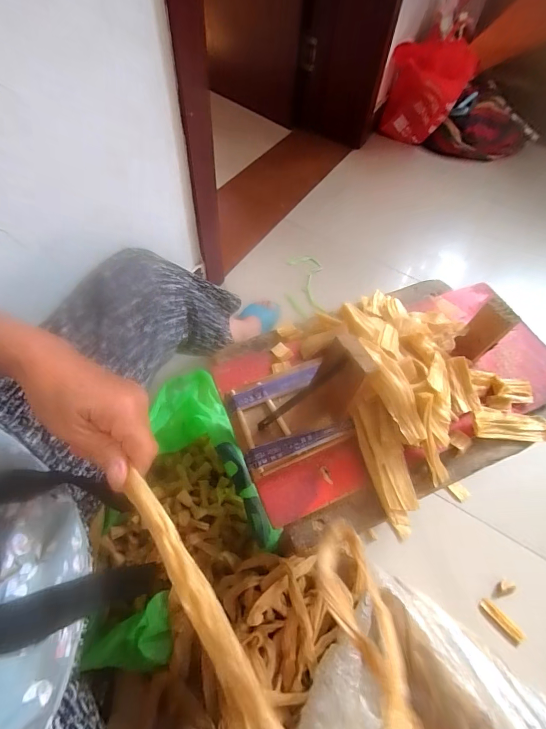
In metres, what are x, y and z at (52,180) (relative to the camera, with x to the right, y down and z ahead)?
(-0.315, -0.263, 0.501)

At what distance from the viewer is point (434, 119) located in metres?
1.413

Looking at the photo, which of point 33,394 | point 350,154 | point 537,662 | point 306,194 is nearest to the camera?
point 33,394

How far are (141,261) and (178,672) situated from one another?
0.557m

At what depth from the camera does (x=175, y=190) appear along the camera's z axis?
0.694 metres

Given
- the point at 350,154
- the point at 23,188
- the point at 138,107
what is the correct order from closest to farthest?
the point at 23,188 → the point at 138,107 → the point at 350,154

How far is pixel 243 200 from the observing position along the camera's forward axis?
1.161 metres

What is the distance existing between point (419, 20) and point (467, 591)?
1902mm

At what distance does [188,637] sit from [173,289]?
0.481 m

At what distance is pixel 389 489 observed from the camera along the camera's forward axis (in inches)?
12.11

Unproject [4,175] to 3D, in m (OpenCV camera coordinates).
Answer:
(-0.331, -0.233, 0.431)

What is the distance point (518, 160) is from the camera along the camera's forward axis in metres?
1.418

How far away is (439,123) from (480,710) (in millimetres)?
1766

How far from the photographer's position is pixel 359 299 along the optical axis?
0.432m

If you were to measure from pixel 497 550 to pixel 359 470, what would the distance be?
593 mm

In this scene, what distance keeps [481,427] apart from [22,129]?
2.026 feet

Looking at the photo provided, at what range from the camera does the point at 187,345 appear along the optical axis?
606mm

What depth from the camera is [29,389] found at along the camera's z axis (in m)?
0.252

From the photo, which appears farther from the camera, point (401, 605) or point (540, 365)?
point (401, 605)

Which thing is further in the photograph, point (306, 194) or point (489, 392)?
point (306, 194)

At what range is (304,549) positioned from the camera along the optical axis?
29.7 cm

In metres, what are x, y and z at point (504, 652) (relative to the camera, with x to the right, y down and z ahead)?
(0.403, 0.502, 0.610)

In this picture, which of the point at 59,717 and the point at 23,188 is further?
the point at 23,188
